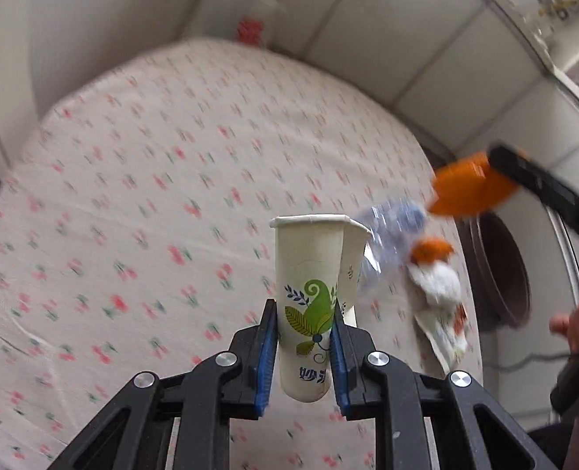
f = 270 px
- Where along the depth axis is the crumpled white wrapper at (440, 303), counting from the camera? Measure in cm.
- about 26.8 cm
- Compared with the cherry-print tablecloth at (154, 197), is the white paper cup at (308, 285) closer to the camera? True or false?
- true
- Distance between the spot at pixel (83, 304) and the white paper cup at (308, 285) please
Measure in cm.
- about 17.4 cm
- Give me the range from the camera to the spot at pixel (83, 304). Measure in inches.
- about 6.1 in
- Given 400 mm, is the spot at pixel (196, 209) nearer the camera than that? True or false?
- true
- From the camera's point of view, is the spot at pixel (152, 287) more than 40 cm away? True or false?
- false
